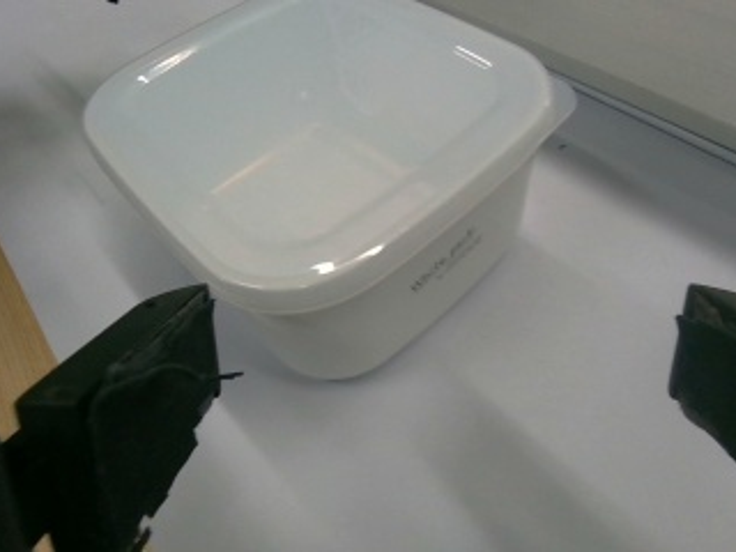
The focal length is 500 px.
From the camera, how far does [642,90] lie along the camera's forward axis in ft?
0.656

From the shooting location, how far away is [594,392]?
0.151 m

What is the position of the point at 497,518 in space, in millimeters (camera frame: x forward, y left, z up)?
(136, -36, -67)

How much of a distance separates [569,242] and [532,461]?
8.2 centimetres

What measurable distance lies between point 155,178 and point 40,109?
201 millimetres

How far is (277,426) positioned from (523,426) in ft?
0.253

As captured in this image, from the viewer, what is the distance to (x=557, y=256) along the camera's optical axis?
0.179 meters

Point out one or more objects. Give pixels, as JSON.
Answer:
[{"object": "container", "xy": [316, 173]}]

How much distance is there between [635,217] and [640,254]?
17 millimetres

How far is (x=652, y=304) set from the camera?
16.3 cm

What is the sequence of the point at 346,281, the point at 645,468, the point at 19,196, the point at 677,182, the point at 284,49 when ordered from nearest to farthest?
the point at 346,281 → the point at 645,468 → the point at 284,49 → the point at 677,182 → the point at 19,196

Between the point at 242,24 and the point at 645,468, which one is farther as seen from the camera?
the point at 242,24

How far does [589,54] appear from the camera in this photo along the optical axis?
0.218 m

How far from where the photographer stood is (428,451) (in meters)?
0.149

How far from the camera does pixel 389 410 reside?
0.158m

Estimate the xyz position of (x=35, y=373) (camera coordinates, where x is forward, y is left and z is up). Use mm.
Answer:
(188, 120, -35)

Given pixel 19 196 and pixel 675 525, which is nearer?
pixel 675 525

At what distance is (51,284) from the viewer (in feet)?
0.692
